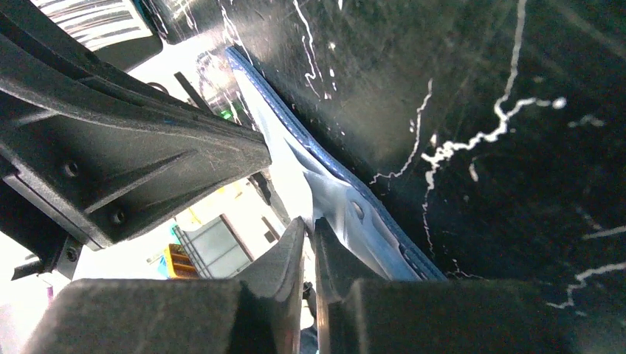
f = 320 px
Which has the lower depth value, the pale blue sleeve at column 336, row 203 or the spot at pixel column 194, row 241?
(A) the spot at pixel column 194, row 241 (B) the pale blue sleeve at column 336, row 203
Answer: B
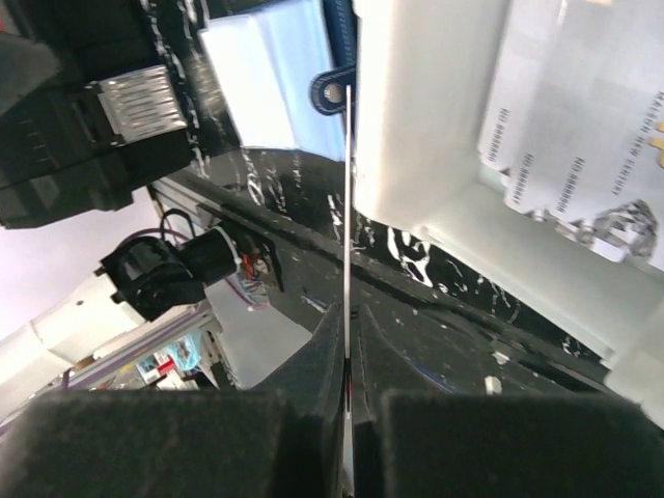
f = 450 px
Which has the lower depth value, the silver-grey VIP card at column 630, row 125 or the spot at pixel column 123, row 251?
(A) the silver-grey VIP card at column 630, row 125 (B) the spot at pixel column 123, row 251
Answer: A
